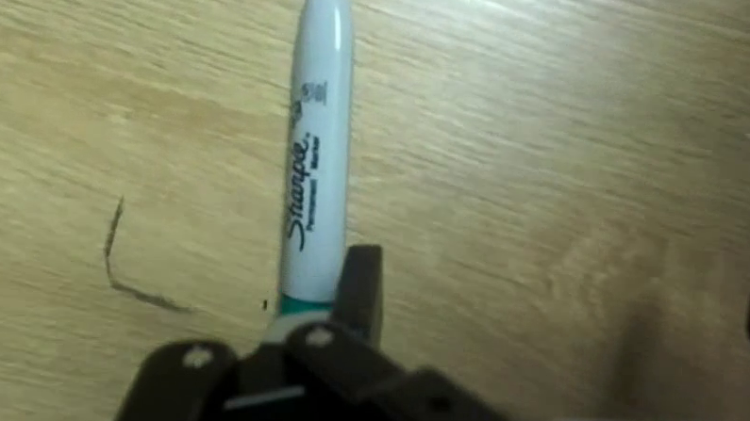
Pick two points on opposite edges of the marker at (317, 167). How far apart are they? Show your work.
Physical span ≈ 1.8 cm
Opposite edges: (286, 164), (347, 170)
Apparent span = √((347 - 286)² + (170 - 164)²) = 61 px
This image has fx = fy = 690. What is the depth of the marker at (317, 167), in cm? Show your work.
Depth = focal length · physical span / apparent span = 690 · 1.8 / 61 = 20.4 cm
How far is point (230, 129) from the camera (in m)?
0.209
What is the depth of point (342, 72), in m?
0.204
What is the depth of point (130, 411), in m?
0.096
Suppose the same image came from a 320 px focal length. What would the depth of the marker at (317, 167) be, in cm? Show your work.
Depth = focal length · physical span / apparent span = 320 · 1.8 / 61 = 9.4 cm
